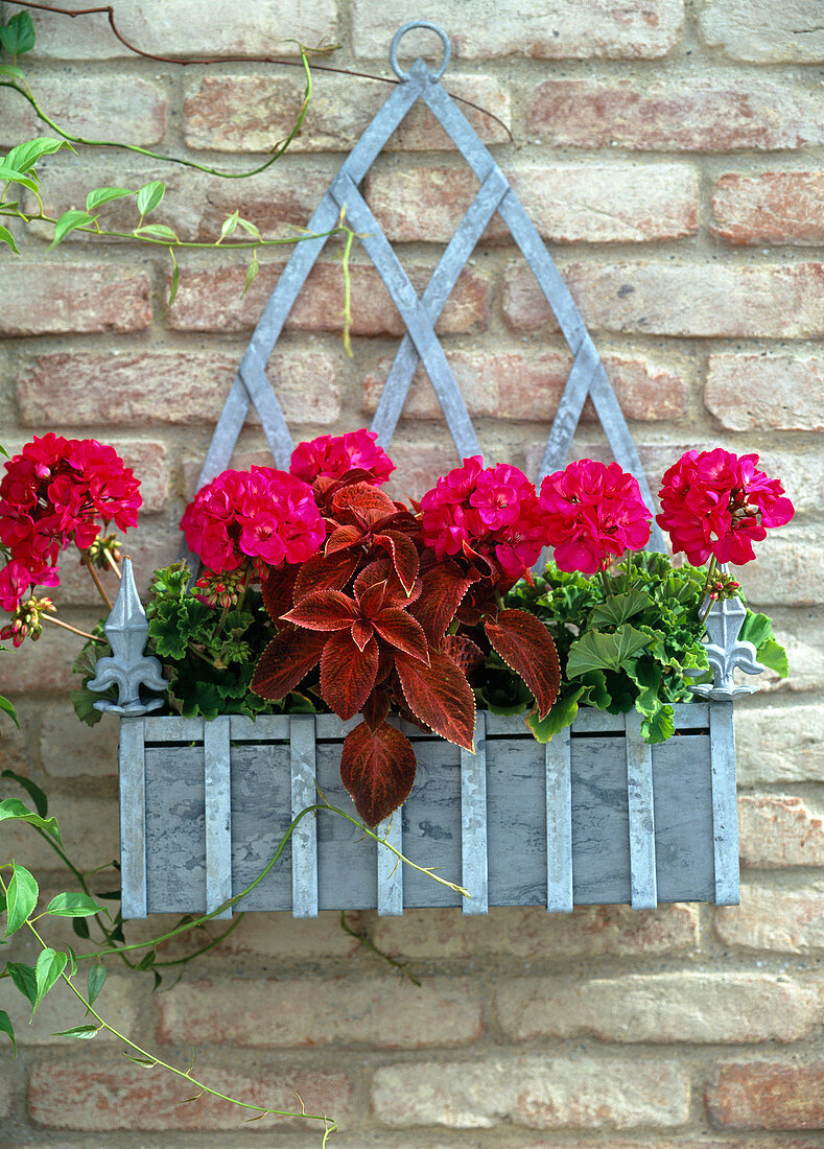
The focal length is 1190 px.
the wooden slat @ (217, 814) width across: 0.6 inches
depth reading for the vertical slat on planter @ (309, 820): 29.0 inches
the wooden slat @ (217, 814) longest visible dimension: 4.9 inches
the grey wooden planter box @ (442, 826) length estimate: 14.9 inches
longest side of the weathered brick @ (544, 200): 9.4 inches
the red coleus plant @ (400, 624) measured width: 8.4 inches
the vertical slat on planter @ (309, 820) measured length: 4.9 inches
